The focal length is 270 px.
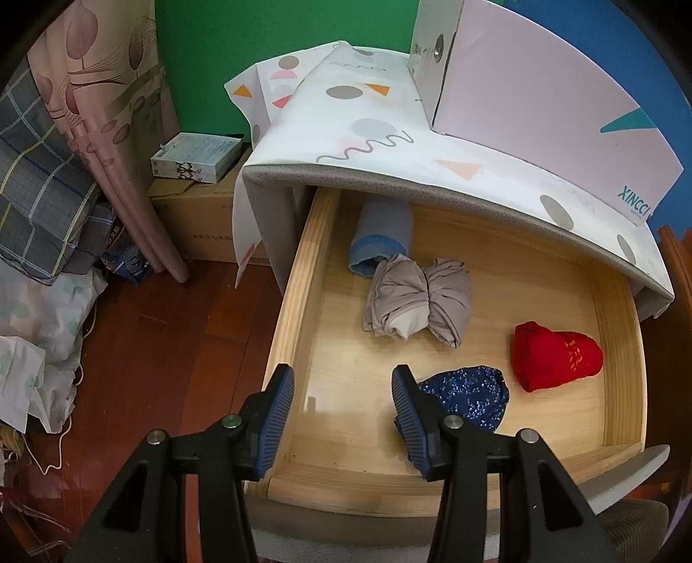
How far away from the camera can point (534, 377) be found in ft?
0.588

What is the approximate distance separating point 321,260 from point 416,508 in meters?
0.187

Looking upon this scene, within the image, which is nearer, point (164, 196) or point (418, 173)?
point (418, 173)

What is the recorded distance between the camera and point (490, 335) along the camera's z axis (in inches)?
9.16

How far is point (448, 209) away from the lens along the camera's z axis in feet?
0.436

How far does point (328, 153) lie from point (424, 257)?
167 millimetres

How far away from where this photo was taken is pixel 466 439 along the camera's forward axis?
2.57 inches

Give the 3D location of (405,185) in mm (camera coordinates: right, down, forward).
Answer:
(33, -58, 126)

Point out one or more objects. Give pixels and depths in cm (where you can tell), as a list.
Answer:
- pink box [540,100]
- drawer [299,303]: 16.6 cm
- white patterned cloth [389,143]: 14.0 cm
- blue band [381,238]

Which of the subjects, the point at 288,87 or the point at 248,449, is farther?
the point at 288,87

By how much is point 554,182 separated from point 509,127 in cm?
5.9

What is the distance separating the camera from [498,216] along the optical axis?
0.127m

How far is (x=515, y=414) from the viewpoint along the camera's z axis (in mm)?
199

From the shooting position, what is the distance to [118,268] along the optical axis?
528 millimetres

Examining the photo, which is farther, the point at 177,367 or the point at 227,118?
the point at 177,367

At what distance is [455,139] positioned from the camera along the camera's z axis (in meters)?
0.151

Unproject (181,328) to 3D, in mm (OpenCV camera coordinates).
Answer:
(-375, 73, 540)

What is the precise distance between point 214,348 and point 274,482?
0.475 meters
